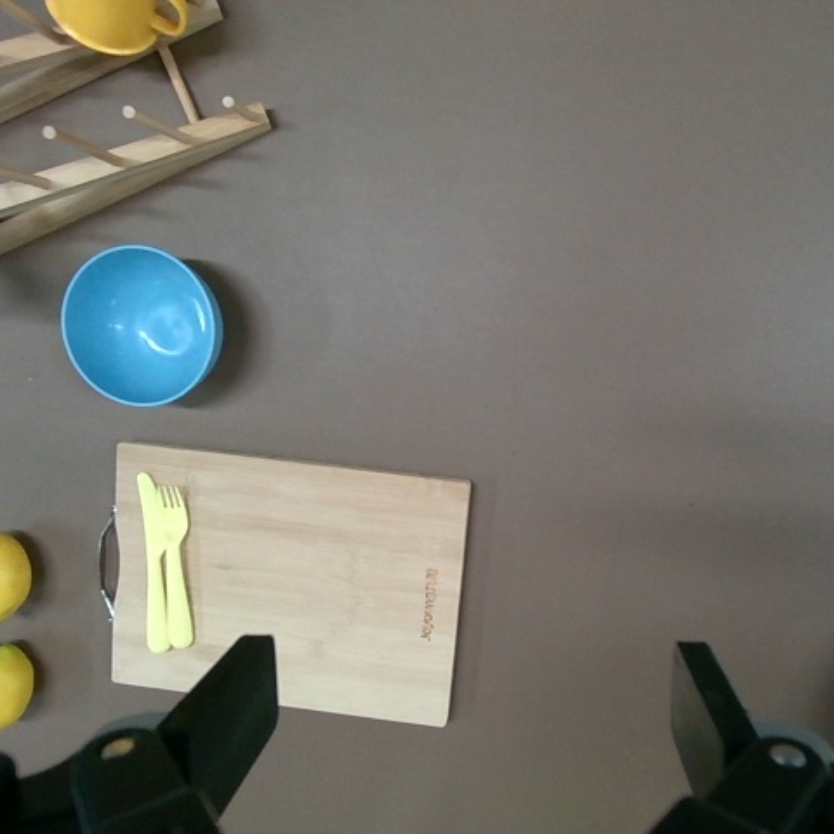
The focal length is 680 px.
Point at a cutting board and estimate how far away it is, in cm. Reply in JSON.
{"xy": [336, 560], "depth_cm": 62.4}
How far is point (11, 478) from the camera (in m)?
0.642
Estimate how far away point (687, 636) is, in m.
0.631
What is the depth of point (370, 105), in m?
0.584
